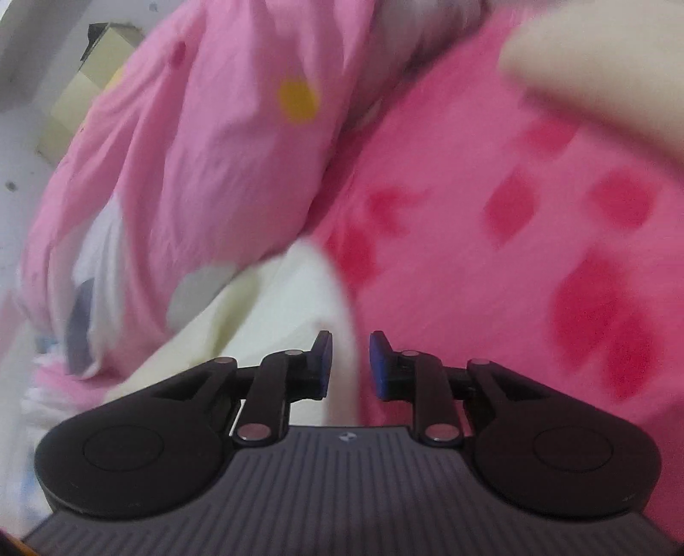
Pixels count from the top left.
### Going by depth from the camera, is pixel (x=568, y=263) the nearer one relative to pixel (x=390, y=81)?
yep

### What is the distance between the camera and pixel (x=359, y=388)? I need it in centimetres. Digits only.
16.9

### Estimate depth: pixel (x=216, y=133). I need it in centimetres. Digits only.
25.8

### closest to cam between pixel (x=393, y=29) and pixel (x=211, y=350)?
pixel (x=211, y=350)

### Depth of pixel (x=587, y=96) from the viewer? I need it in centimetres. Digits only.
14.0

